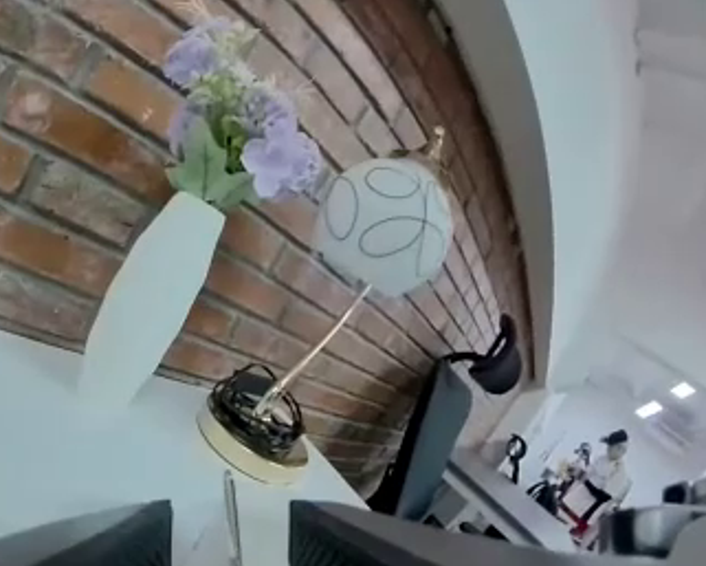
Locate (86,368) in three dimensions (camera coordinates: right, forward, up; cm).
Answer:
(-22.8, 21.9, -7.1)

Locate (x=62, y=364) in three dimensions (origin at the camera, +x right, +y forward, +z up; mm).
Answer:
(-291, 245, -77)

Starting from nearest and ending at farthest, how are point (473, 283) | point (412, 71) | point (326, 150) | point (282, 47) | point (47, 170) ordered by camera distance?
point (47, 170), point (282, 47), point (326, 150), point (412, 71), point (473, 283)

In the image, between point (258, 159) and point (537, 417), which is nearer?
point (258, 159)

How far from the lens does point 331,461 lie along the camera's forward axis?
0.829 m

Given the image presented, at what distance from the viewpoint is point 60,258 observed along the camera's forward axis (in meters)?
0.248

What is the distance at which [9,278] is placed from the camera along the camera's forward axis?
8.31 inches

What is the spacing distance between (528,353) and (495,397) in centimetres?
33.2

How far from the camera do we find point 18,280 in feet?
0.717

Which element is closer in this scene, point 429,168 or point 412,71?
point 429,168

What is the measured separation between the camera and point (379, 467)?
3.623 ft

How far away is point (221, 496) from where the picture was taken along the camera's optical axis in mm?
250

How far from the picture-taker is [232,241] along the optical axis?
394 millimetres

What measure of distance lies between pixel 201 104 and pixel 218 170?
52mm

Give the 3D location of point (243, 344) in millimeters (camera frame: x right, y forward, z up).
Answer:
(-158, 461, -89)

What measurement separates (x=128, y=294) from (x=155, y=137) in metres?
0.172

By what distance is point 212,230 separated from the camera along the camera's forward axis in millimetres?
266

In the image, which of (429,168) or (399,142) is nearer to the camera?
(429,168)

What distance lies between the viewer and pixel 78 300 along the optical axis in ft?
0.888

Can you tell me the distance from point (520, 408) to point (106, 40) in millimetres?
3040

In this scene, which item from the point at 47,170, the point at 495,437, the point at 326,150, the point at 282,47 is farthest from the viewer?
the point at 495,437

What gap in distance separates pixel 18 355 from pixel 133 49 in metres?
0.325

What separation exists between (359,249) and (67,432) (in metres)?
0.296
